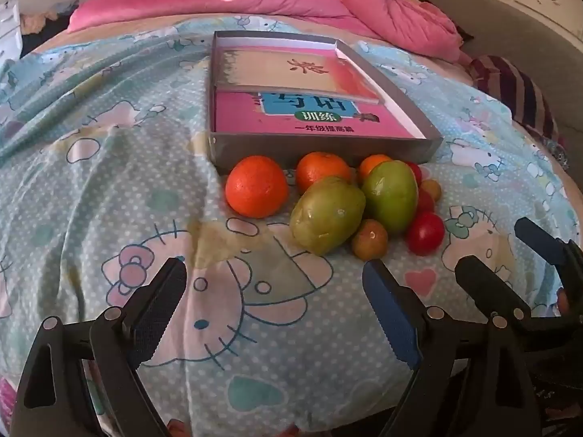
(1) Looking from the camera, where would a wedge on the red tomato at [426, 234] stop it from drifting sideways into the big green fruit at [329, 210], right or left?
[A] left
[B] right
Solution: A
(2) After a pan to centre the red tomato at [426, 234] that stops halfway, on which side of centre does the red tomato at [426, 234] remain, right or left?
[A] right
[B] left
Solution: A
